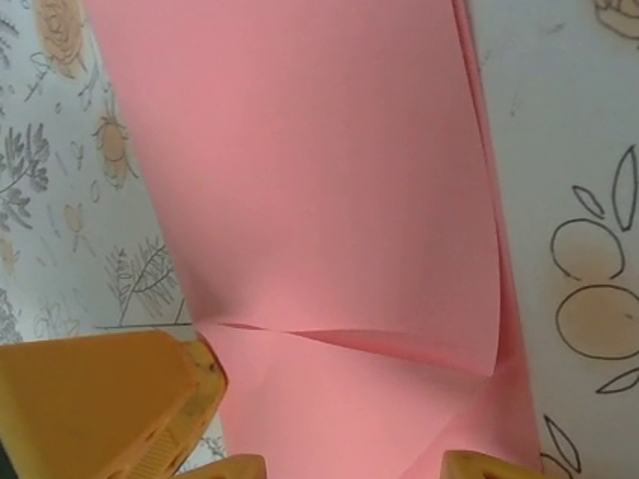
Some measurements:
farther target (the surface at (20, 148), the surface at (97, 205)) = the surface at (20, 148)
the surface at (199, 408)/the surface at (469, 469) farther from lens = the surface at (199, 408)
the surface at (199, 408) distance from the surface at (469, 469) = 3.5 inches
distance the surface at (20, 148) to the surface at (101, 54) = 3.3 inches
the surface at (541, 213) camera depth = 3.1 inches
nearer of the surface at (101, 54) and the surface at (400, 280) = the surface at (400, 280)
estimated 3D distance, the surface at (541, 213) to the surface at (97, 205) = 5.6 inches
